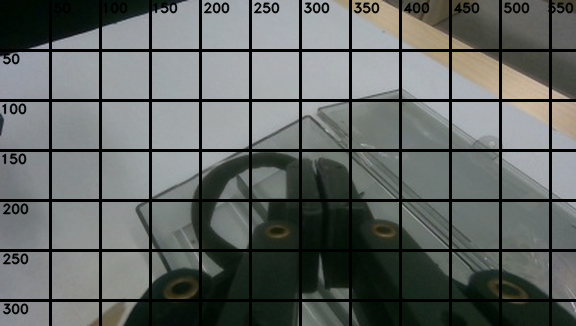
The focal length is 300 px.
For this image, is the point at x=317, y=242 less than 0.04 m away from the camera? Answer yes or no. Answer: no
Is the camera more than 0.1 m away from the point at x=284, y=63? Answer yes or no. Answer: yes
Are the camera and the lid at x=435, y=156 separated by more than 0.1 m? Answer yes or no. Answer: yes
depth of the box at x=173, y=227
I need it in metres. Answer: 0.199
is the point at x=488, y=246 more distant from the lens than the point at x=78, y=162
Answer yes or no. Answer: no
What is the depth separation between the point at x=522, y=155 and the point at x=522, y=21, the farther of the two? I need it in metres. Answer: 1.353
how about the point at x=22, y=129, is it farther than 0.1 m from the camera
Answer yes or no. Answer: yes
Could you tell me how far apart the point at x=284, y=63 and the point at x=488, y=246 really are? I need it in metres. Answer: 0.241
